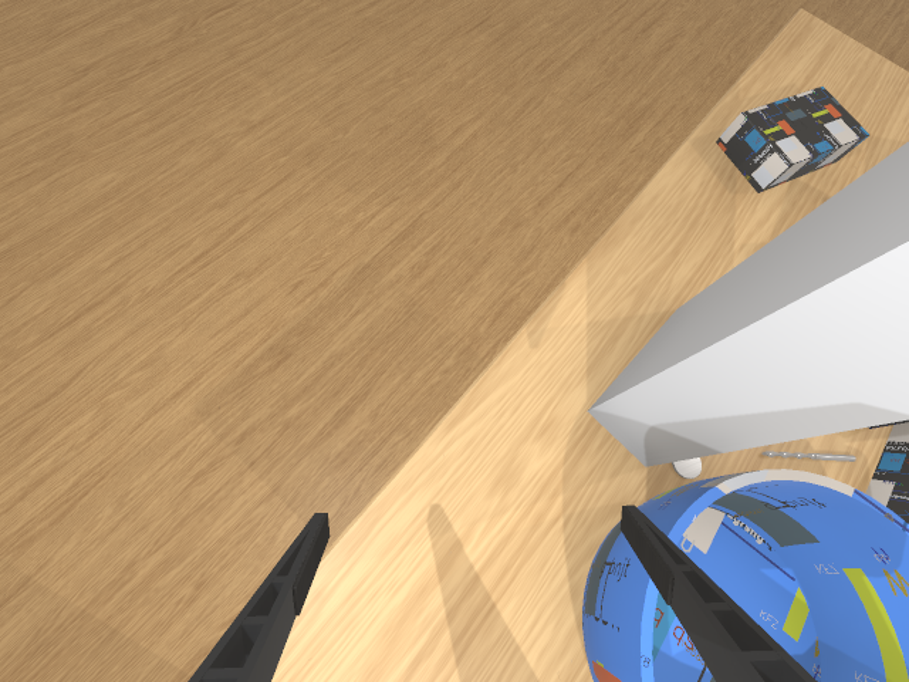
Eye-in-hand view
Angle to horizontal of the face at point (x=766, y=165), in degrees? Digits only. 90
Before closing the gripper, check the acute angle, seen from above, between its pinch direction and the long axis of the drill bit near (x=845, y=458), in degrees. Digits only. 3
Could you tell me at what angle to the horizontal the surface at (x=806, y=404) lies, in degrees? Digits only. 90
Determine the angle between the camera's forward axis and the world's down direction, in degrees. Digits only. 22
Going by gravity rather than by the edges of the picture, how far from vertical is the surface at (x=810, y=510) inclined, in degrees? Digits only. 4
